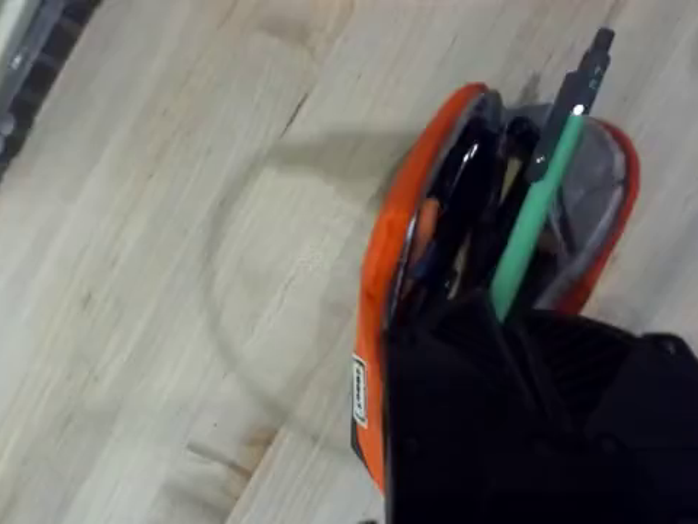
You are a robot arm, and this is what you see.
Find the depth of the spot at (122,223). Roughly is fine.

approximately 13 in

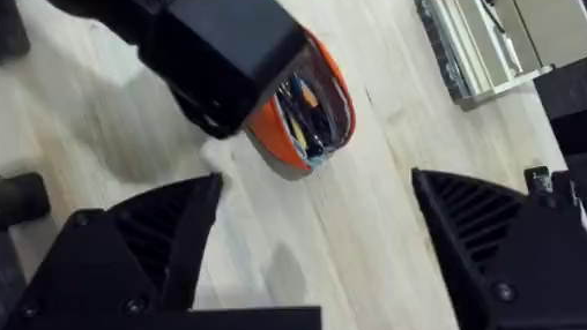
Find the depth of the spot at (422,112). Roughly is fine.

approximately 24 in

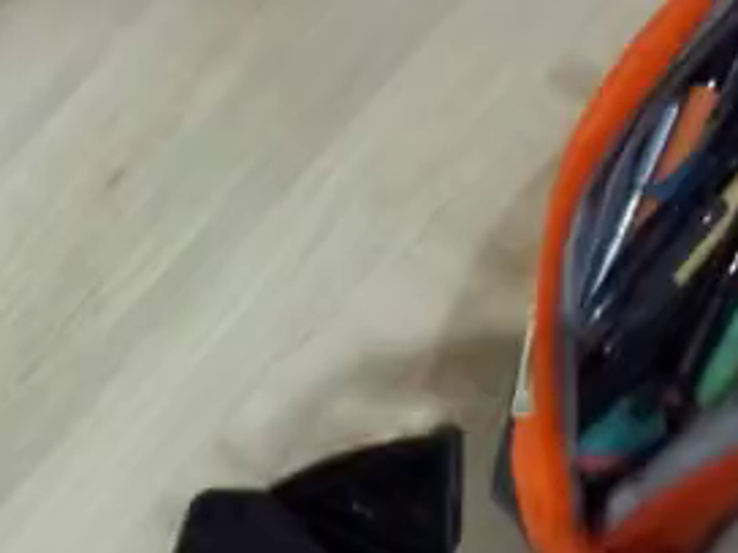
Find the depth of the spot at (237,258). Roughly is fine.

approximately 15 in

